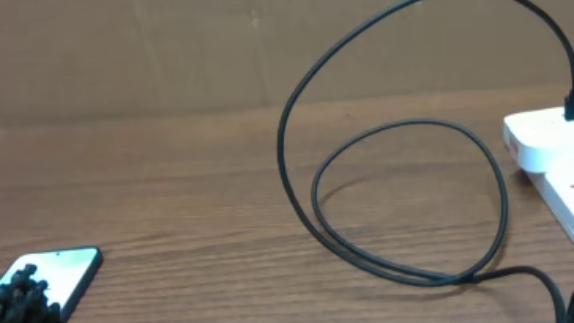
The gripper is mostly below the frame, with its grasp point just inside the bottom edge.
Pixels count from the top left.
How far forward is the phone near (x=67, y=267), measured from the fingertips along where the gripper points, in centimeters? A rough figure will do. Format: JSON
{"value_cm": 24}
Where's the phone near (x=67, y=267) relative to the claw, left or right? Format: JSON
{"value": "left"}
